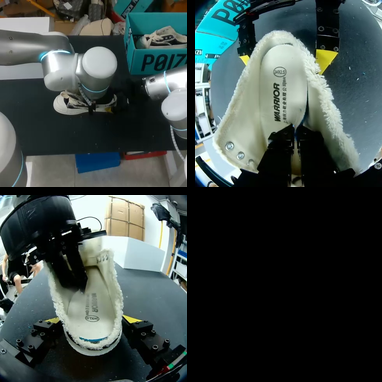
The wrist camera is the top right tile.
depth reading for the insole located at (281, 89):
9.5 cm
pixel (246, 117) range from camera:
8.2 cm
camera range to pixel (225, 102):
19.9 cm
the insole located at (281, 89) to pixel (310, 99) dist:
3.4 cm
pixel (234, 74) distance to camera:
16.9 cm
pixel (310, 99) z-depth:
8.5 cm
estimated depth of pixel (285, 124):
10.0 cm
